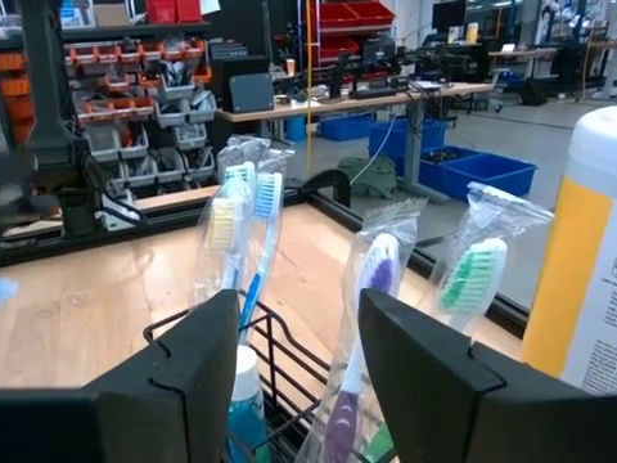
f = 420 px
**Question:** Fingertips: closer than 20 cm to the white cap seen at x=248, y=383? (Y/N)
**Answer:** Y

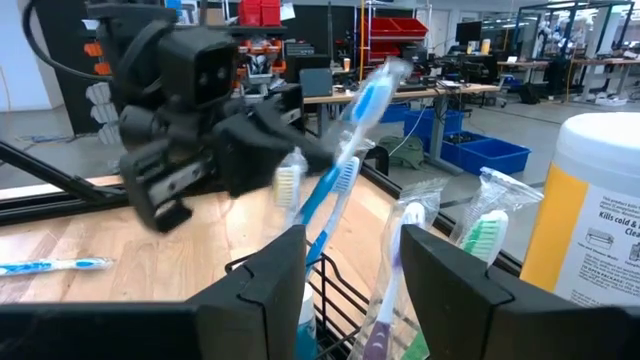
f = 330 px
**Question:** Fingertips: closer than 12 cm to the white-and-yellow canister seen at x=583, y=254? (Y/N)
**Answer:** N

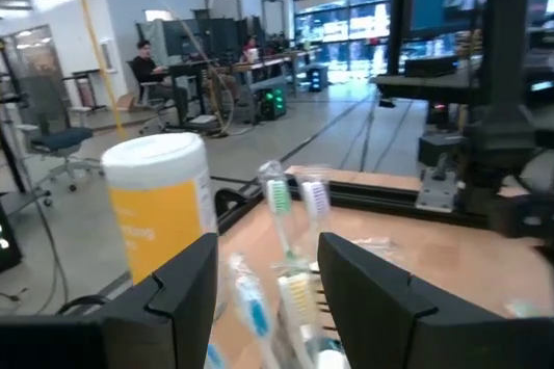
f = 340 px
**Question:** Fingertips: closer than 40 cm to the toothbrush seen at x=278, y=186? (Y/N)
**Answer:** Y

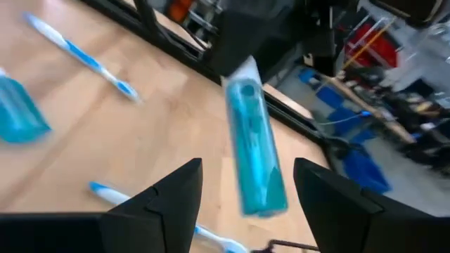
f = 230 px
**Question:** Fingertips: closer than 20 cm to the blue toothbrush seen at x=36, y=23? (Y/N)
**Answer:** N

